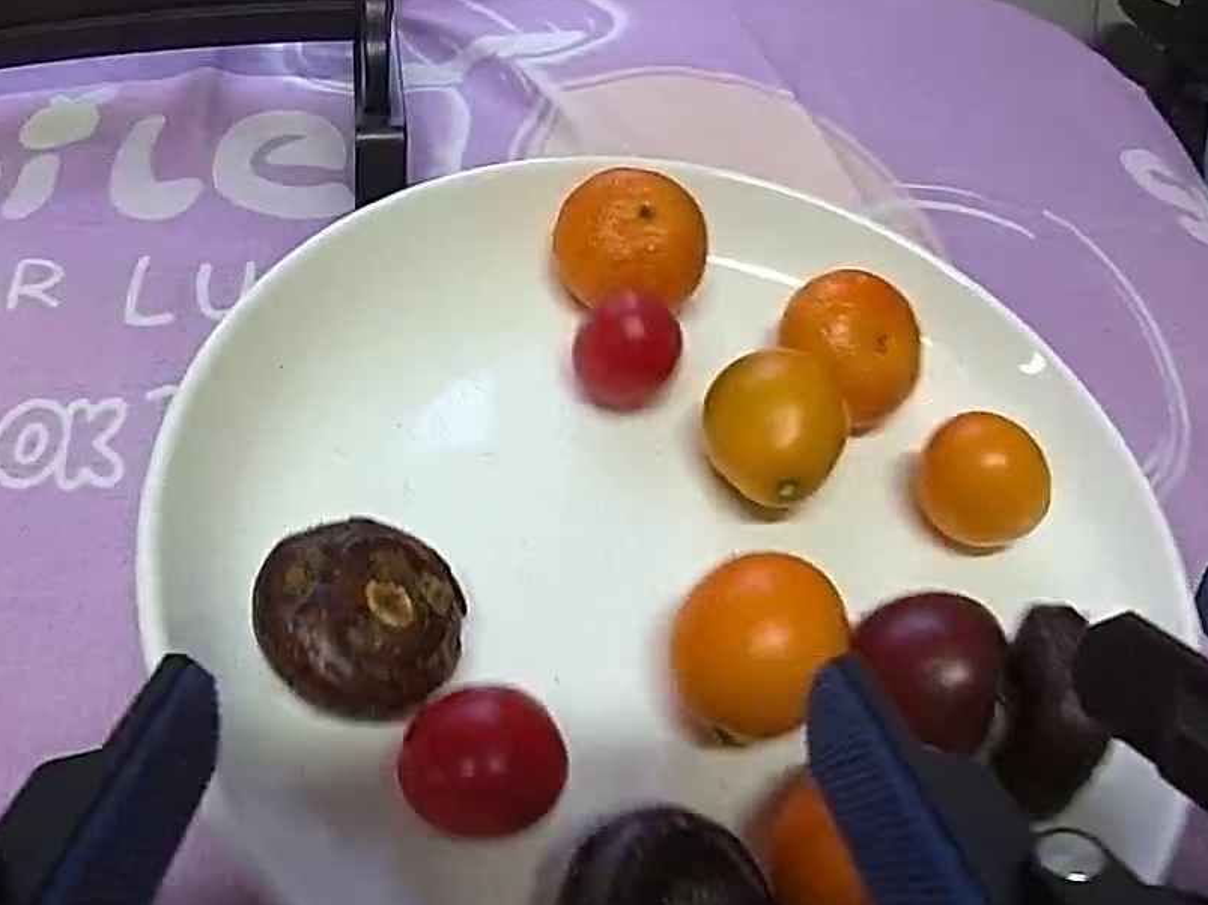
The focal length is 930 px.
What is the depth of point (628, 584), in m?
0.213
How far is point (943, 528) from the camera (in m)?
0.219
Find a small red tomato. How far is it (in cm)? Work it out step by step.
Position in the image: (477, 755)
Endpoints: (397, 762), (566, 762)
Apparent size = 566 - 397 = 169 px
Actual size ≈ 3.0 cm
Depth = focal length × actual size / apparent size = 930 × 3.0 / 169 = 16.5 cm
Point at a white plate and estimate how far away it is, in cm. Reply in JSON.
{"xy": [393, 375], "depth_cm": 23.7}
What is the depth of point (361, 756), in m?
0.175
